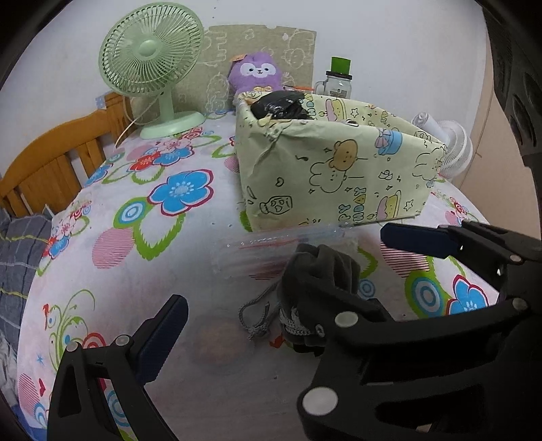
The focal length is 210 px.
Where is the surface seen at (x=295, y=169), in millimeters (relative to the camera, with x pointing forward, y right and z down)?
(129, 15, -43)

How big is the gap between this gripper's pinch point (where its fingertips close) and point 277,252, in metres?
0.027

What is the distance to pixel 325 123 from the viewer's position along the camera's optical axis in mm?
111

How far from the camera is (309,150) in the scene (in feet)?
0.395

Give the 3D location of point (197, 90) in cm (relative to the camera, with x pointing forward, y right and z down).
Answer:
(46.4, -21.9, -42.5)

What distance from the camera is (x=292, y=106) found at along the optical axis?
152 mm

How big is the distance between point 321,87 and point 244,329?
0.592 m

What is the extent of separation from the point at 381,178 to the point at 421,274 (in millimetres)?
95

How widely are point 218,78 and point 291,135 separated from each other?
0.550m

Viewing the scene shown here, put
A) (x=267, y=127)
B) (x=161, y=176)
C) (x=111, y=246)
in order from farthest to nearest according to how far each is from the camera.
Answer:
1. (x=161, y=176)
2. (x=111, y=246)
3. (x=267, y=127)

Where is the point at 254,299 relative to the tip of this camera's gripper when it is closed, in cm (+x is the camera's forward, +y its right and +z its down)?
(1.0, -1.3, 0.9)

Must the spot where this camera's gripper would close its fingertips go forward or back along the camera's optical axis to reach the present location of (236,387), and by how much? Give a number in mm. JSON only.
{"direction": "back", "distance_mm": 33}

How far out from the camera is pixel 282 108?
0.488 ft

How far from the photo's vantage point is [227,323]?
0.416 feet

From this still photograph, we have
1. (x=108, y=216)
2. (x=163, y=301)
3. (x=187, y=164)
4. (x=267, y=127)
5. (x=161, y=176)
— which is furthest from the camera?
(x=187, y=164)

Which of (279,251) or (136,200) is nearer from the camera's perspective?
(279,251)

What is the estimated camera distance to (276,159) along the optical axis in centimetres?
12.0

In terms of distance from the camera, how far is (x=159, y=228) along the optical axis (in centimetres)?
18.4

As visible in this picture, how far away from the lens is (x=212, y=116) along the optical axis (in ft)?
1.556

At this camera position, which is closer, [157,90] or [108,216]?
[108,216]

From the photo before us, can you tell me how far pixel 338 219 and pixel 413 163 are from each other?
0.087m

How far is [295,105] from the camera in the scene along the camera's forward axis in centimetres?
15.4

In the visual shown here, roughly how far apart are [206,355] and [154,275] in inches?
3.09

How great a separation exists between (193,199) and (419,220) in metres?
0.266

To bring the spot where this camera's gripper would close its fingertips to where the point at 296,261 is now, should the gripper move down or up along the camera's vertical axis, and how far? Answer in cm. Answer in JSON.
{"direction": "up", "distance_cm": 2.3}

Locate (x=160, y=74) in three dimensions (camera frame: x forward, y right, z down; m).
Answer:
(0.262, -0.214, -0.309)

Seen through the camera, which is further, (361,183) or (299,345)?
(361,183)
